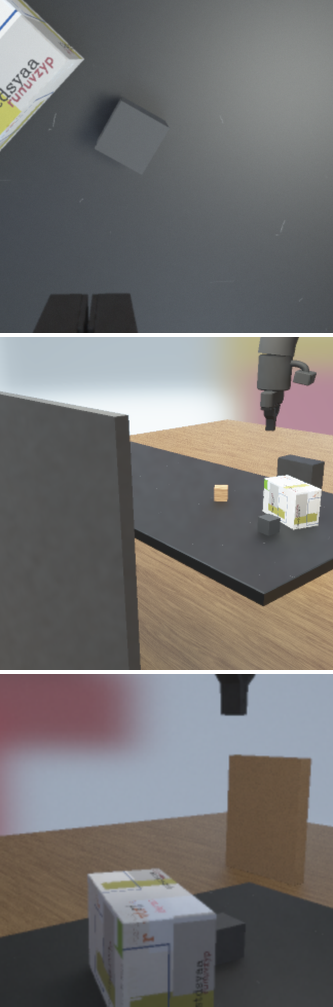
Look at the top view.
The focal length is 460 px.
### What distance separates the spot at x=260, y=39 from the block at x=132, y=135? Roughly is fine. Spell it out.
twelve centimetres

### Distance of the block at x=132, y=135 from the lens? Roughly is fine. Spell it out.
thirty-one centimetres

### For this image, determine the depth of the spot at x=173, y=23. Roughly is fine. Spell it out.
thirty-three centimetres

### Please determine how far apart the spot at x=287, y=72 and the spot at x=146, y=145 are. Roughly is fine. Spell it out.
twelve centimetres

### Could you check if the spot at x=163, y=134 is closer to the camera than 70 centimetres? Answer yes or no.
yes

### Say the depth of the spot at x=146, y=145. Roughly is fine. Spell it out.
thirty-one centimetres

